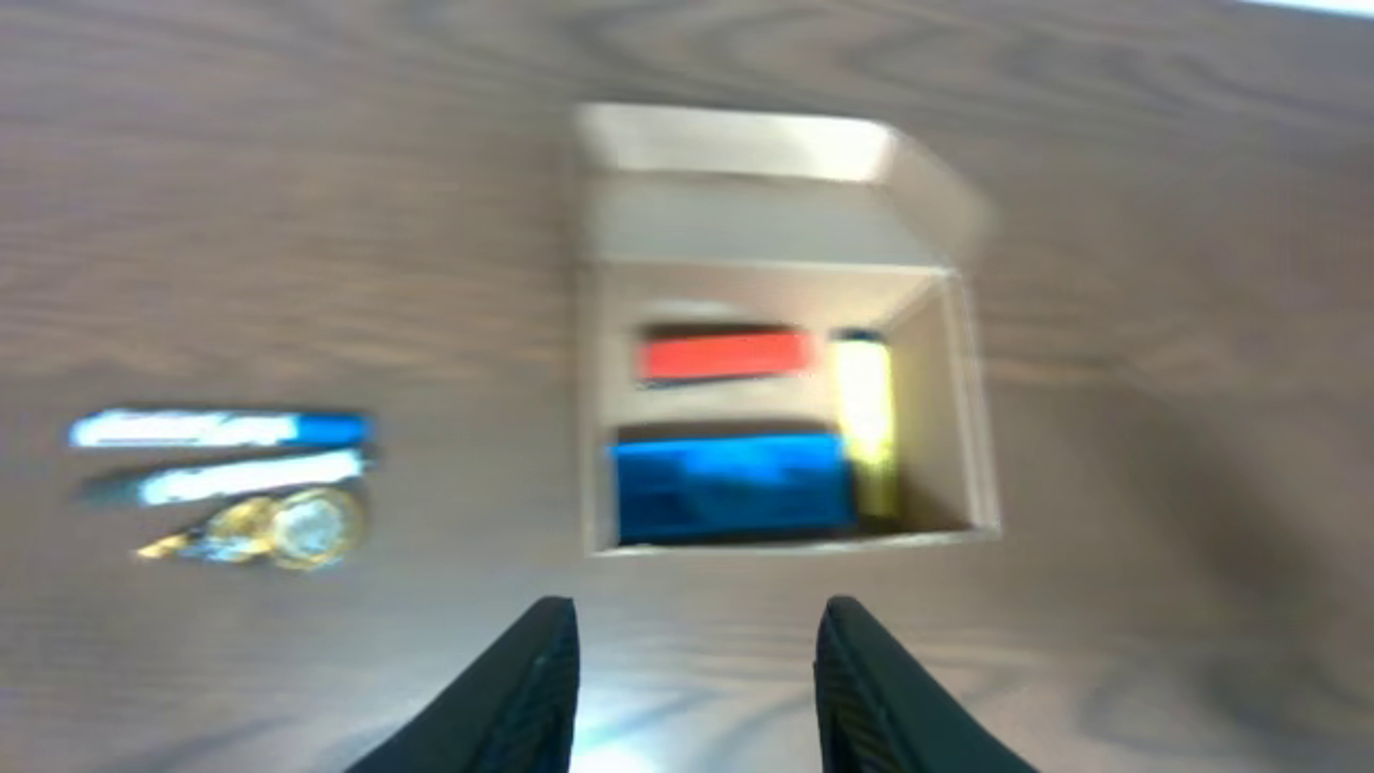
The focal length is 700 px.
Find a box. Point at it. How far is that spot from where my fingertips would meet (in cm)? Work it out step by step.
Where the fingertips would meet: pixel (685, 634), depth ≈ 9.5 cm
Box: pixel (769, 217), depth ≈ 40.3 cm
Forward = object depth - fingertip depth = 40.3 - 9.5 = 30.8 cm
Right of the fingertips ≈ 4.6 cm
Down from the fingertips ≈ -13.2 cm
Distance = √(forward² + right² + down²) = √(30.8² + 4.6² + (-13.2)²) = 33.8 cm
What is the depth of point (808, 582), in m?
0.42
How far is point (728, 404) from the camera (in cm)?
43.0
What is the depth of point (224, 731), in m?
0.35
